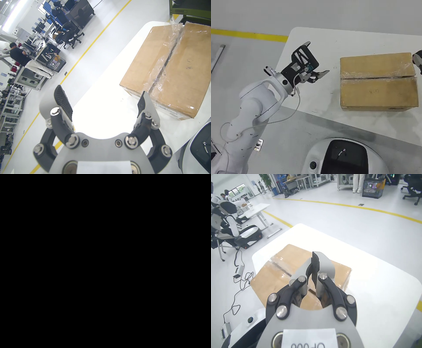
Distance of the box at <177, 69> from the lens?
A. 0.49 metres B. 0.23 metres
B

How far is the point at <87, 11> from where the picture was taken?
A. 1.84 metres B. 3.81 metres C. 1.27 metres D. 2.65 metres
D

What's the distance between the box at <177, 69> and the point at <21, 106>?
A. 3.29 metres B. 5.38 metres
B

